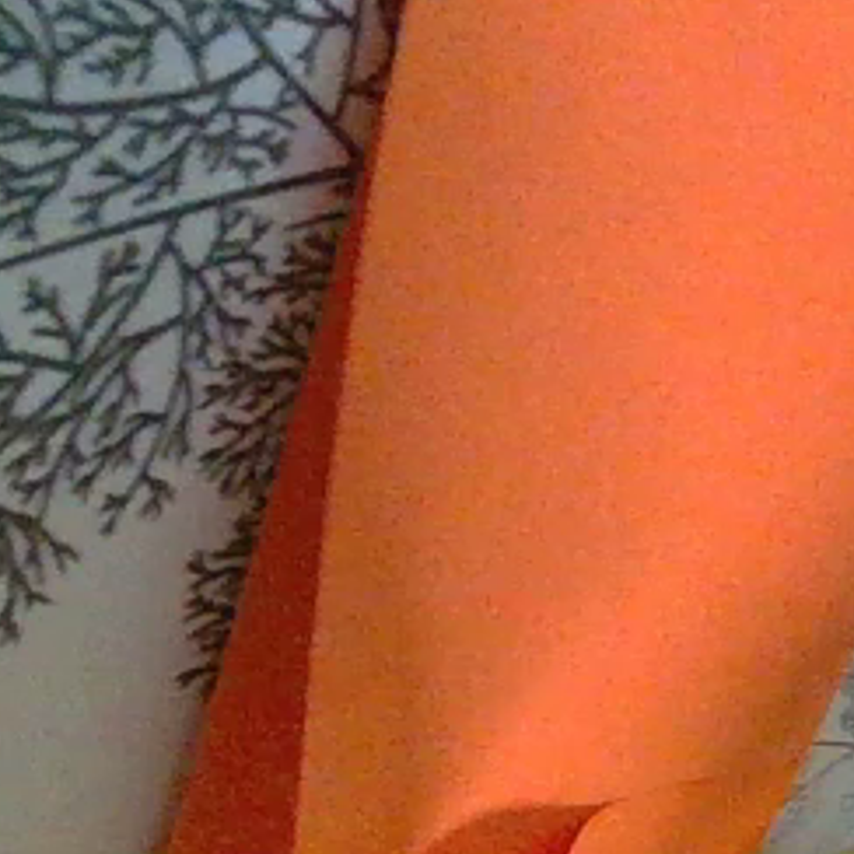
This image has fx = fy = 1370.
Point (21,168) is 0mm above the table.
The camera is 58mm above the table.
